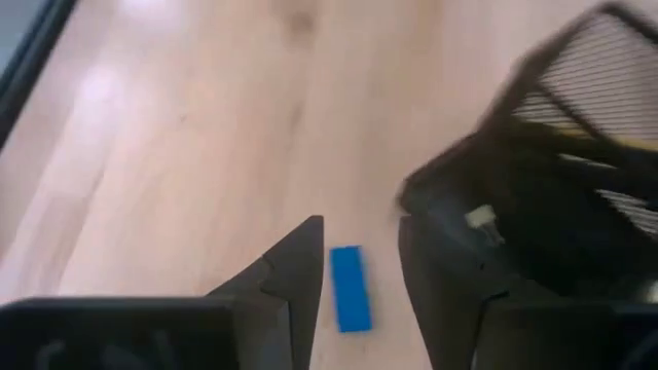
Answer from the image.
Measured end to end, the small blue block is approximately 5 cm.
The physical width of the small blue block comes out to 2 cm.
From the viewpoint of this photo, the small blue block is 20 cm away.
